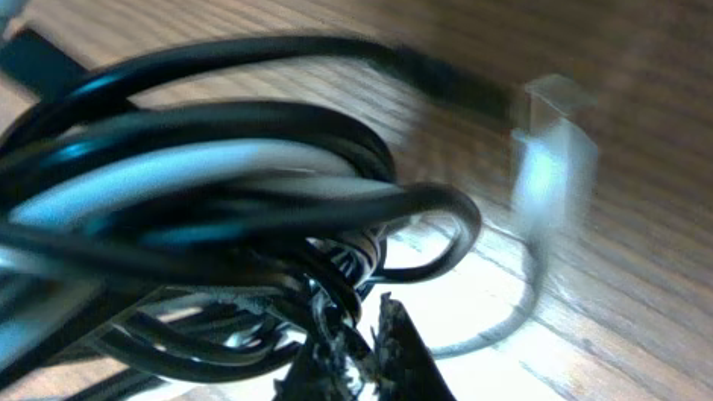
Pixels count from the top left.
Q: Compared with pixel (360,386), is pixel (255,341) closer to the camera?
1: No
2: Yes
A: 1
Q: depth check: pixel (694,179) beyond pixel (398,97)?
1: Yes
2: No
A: 2
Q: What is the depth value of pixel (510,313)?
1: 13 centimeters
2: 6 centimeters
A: 1
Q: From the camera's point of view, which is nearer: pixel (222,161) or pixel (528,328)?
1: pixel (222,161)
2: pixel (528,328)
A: 1
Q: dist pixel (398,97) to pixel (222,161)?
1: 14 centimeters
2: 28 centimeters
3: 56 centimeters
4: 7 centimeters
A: 4
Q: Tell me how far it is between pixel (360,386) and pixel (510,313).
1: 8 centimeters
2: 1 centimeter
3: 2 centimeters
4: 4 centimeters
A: 1
